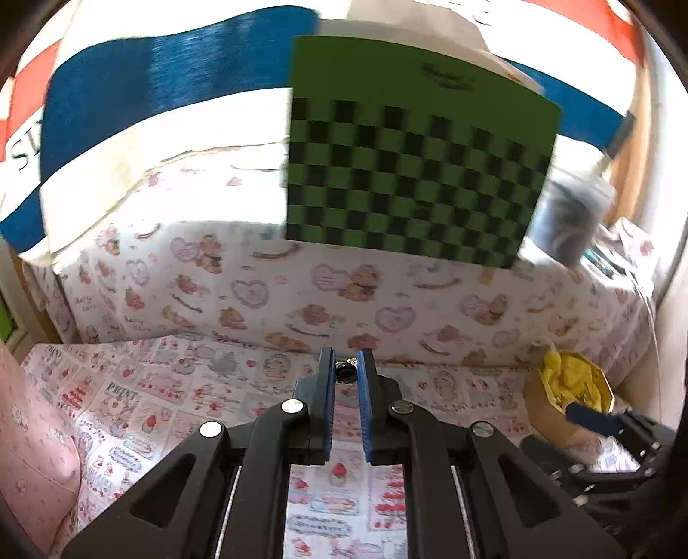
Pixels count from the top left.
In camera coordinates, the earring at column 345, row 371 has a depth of 4.8 inches.
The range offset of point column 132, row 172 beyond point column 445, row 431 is 2.0 inches.
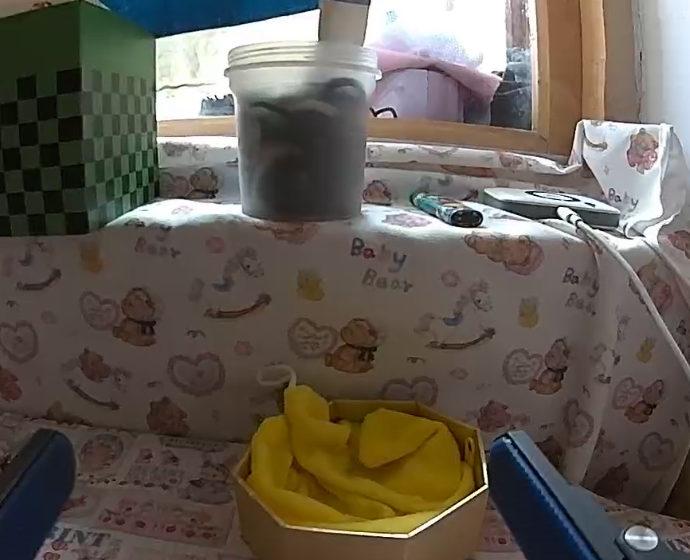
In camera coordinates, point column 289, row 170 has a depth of 10.8 inches.
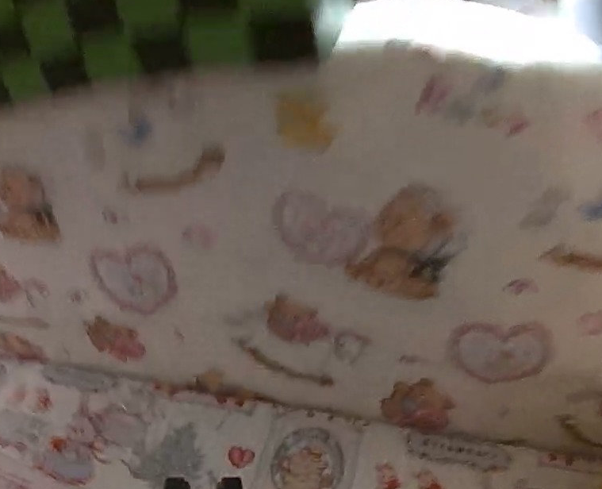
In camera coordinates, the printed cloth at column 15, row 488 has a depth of 6.1 inches.
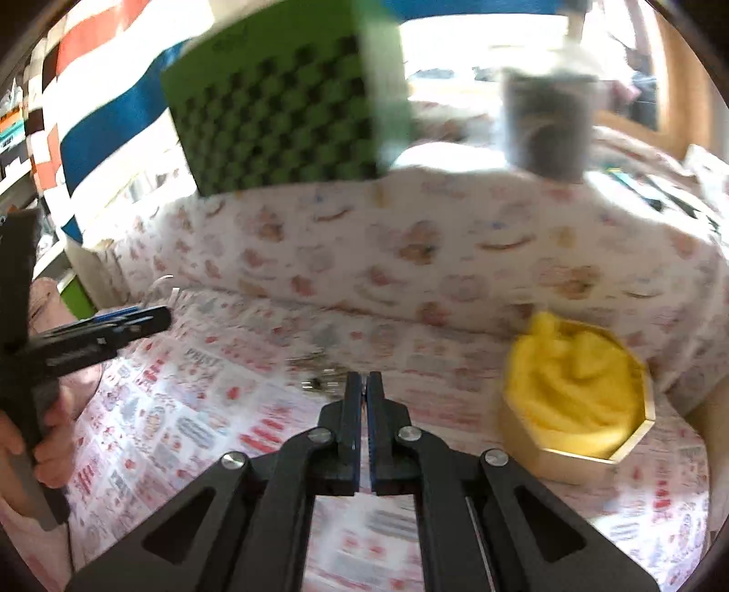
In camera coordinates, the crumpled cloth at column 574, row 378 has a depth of 6.4 inches.
